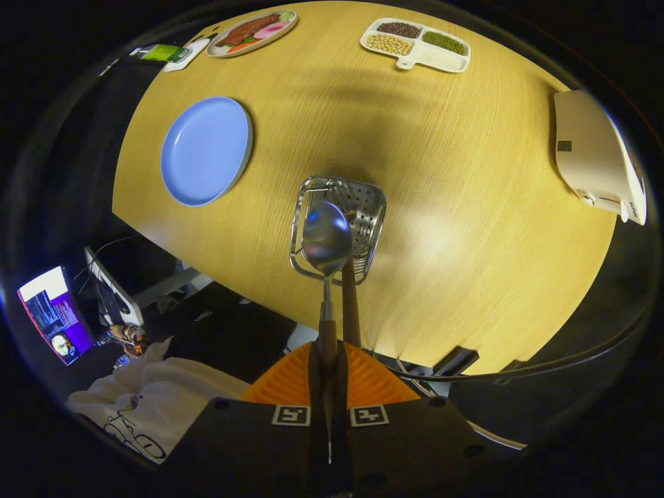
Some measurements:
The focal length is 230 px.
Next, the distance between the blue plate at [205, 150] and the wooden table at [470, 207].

0.398 meters

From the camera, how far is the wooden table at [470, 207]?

0.244 meters

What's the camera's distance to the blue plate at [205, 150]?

0.291 meters

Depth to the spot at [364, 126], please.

0.243 meters

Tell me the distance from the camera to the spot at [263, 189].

0.298 meters

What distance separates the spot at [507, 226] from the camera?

0.237 meters

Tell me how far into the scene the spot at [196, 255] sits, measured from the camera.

0.375 meters

